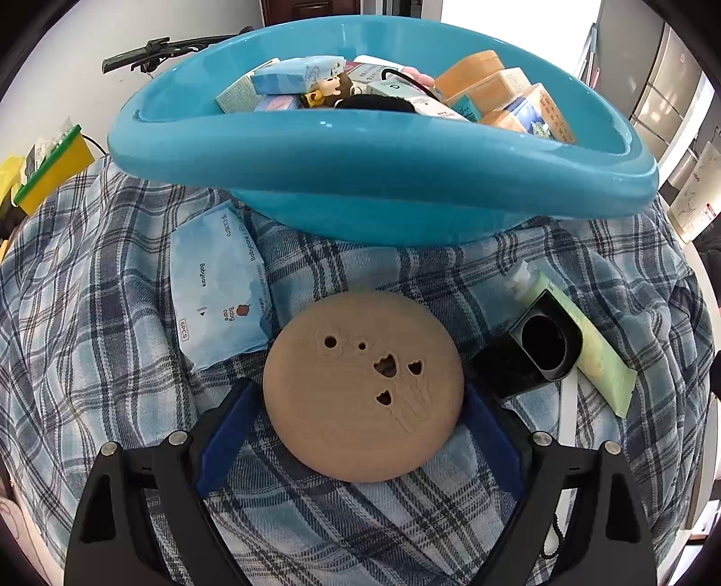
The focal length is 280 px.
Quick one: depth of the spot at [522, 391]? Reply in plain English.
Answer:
About 9.6 cm.
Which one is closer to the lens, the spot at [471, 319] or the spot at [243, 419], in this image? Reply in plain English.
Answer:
It looks like the spot at [243, 419] is nearer.
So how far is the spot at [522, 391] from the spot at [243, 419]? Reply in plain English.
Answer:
It comes to 11.1 cm.
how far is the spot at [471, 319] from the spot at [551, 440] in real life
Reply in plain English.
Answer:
I get 7.6 cm.
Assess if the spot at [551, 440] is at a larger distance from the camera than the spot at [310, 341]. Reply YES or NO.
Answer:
NO
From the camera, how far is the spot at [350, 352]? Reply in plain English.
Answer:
Approximately 10.6 cm.
